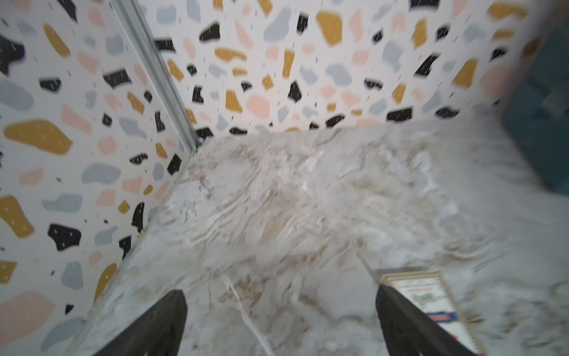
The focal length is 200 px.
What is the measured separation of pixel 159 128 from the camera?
44.8cm

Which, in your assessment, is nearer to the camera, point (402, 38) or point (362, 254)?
point (362, 254)

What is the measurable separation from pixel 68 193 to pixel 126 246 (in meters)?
0.12

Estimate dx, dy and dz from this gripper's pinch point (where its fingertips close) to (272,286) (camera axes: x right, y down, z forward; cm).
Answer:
(-1.1, 6.3, 14.3)

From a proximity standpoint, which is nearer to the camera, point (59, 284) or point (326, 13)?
point (59, 284)

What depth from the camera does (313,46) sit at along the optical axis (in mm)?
393

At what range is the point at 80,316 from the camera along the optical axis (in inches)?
11.30

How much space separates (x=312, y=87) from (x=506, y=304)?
1.395ft

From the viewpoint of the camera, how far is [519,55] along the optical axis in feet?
1.22

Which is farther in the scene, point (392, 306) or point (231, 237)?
point (231, 237)

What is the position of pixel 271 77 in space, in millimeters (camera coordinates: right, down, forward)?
(-20, -219, 434)

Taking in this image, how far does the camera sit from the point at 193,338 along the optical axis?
0.21m

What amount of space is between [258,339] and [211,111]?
45.7 cm

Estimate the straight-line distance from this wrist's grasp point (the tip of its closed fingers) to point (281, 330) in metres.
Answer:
0.14

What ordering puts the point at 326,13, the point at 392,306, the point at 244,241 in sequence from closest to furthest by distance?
the point at 392,306
the point at 244,241
the point at 326,13

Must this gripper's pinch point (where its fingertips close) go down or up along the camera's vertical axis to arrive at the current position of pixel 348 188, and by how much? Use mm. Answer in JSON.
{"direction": "up", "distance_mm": 45}

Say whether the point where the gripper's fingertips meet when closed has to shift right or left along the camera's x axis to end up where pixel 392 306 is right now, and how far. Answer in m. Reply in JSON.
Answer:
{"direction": "right", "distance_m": 0.045}

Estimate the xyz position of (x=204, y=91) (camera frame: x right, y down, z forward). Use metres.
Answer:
(-0.178, -0.205, 0.464)

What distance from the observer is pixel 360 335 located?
19.6 cm

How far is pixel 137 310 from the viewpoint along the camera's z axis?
0.790ft

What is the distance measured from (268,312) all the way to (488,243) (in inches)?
10.70

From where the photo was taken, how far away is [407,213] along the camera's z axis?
0.28 meters

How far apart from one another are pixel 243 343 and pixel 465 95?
1.916 feet

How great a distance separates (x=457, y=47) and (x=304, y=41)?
11.30 inches

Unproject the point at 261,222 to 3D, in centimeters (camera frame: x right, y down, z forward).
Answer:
(-3.0, 5.4, 30.4)

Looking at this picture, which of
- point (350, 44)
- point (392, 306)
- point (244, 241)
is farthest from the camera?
point (350, 44)

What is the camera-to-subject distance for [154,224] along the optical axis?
0.33 meters
